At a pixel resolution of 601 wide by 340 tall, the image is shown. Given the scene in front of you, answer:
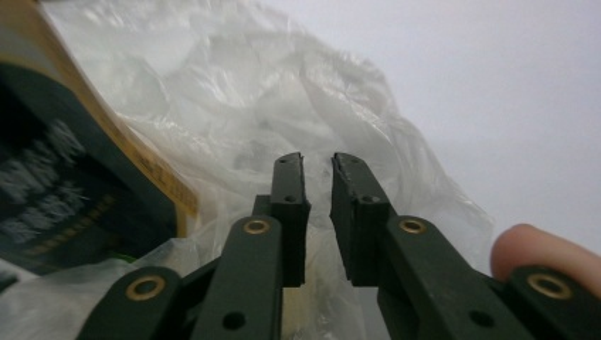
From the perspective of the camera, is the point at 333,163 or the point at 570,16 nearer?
the point at 333,163

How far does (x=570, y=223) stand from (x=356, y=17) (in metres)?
0.19

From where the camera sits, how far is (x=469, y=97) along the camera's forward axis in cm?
16.7

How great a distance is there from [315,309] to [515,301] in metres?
0.06

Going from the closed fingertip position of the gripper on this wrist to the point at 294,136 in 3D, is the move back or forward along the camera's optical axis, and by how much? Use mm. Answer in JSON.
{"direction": "forward", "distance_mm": 52}

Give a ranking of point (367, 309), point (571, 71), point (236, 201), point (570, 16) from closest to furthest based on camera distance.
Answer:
point (367, 309) → point (236, 201) → point (571, 71) → point (570, 16)

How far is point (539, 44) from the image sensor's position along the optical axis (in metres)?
0.18

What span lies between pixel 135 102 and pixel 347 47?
144 millimetres

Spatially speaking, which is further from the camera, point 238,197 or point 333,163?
point 238,197

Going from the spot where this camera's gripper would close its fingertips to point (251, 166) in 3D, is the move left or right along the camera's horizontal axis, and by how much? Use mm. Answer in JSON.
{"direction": "left", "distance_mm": 33}

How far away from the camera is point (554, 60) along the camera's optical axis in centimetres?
17.3

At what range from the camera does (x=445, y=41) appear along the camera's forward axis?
200 millimetres

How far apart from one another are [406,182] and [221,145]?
0.307 feet

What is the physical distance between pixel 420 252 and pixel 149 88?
0.19 meters

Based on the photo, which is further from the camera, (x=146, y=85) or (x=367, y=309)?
(x=146, y=85)

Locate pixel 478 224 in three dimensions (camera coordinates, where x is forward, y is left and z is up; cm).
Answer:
(11.1, -6.5, -2.0)

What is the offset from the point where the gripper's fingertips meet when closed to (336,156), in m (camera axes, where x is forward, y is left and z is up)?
(-0.002, -0.004, 0.013)

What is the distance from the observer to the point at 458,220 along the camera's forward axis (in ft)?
0.38

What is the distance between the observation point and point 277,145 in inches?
6.41

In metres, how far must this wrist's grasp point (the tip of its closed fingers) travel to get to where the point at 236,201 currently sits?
0.04

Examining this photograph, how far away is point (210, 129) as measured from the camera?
170 mm

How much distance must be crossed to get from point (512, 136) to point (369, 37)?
4.67 inches

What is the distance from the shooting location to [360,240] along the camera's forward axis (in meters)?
0.08

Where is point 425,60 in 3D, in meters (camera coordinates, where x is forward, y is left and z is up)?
(0.192, -0.080, 0.070)

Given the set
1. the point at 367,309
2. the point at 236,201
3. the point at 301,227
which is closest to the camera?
the point at 301,227

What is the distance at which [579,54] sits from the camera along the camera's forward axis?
0.17 meters

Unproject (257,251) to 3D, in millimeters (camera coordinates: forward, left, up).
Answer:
(64, 9, -17)
